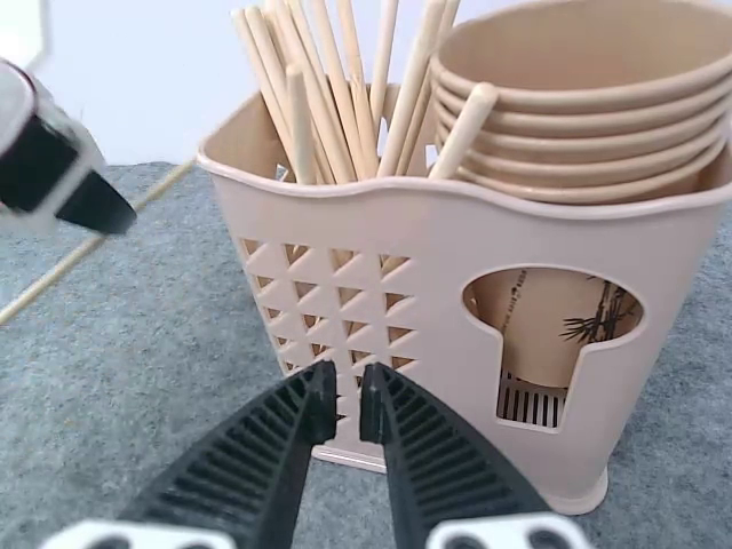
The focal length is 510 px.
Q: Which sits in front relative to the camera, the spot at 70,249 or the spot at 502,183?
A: The spot at 502,183
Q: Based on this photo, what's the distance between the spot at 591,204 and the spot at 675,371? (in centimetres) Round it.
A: Approx. 19 centimeters
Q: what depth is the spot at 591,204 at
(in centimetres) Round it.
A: Approx. 13 centimeters
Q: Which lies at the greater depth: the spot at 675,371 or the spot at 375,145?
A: The spot at 675,371
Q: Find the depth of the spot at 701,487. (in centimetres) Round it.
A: Approx. 23 centimeters
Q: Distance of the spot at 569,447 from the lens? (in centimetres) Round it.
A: Approx. 20 centimeters
